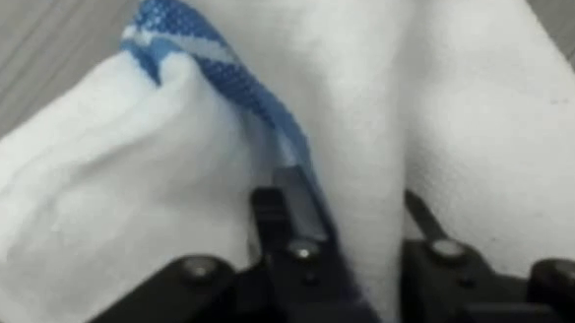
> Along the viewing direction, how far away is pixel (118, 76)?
16.7 cm.
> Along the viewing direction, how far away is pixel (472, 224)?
16.4 cm.
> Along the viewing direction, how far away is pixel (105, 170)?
16.4 cm.
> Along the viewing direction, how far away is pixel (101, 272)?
17.0 cm.
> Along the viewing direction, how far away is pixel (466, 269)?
13.0 cm.
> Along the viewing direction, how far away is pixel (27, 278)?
16.6 cm.
